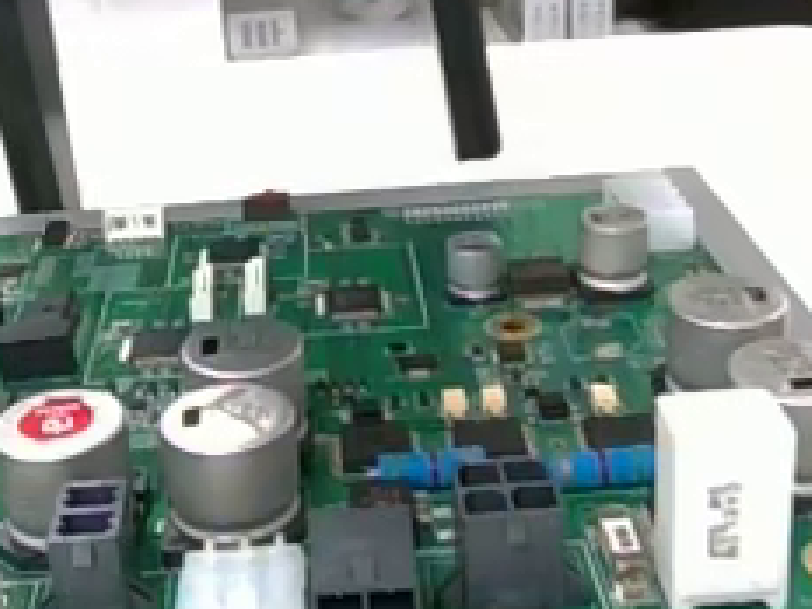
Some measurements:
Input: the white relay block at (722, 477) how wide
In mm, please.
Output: Something like 16 mm.
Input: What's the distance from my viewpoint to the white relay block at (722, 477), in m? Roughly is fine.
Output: That's 0.16 m.
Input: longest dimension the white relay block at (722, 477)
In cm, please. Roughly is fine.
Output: 3 cm or so.
